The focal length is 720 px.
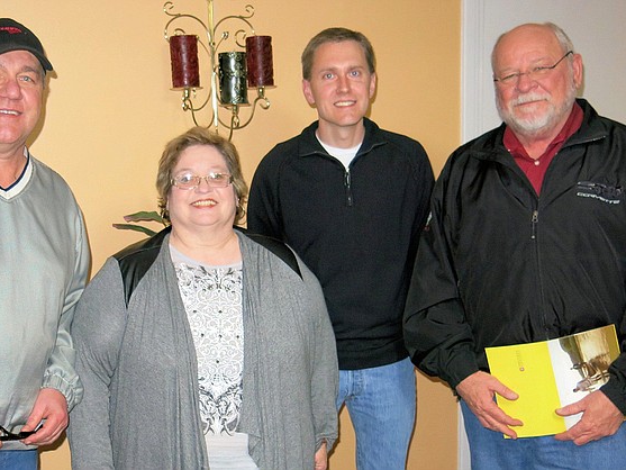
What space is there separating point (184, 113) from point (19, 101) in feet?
3.16

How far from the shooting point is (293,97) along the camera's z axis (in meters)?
2.78

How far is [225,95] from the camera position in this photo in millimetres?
2509

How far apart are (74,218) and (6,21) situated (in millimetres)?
510

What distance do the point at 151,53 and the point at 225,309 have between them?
3.89 ft

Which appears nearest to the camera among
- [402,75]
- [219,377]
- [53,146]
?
[219,377]

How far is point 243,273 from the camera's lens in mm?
1770

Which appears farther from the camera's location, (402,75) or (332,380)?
(402,75)

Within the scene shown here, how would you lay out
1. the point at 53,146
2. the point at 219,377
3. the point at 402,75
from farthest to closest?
the point at 402,75 > the point at 53,146 > the point at 219,377

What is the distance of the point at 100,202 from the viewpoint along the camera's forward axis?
8.15ft

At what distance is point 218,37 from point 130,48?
13.2 inches

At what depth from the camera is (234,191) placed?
1.82 meters

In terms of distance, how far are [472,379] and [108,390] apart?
3.06ft

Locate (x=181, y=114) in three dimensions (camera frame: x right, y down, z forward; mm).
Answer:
(-478, -439, 2578)

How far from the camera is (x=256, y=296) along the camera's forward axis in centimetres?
173

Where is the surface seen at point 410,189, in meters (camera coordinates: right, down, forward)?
(0.30, -0.14, 2.26)

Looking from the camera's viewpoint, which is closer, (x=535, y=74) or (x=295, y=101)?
(x=535, y=74)

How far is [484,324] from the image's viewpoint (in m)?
1.93

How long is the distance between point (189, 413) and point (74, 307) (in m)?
0.44

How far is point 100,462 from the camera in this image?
1698 mm

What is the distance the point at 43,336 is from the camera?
166cm

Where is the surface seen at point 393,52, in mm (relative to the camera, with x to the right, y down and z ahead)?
(329, -746, 2957)

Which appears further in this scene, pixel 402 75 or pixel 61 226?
pixel 402 75
